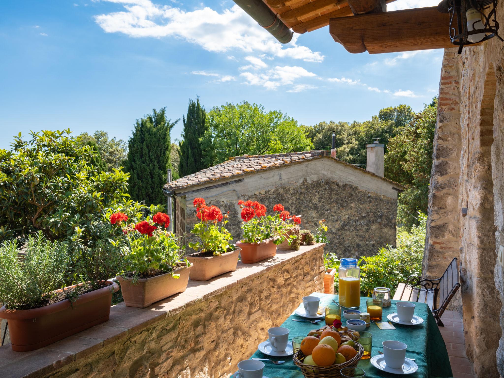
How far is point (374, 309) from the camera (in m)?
2.297
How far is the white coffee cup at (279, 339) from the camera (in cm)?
175.2
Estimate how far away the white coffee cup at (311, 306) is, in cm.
235.0
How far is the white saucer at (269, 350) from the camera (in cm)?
177.1
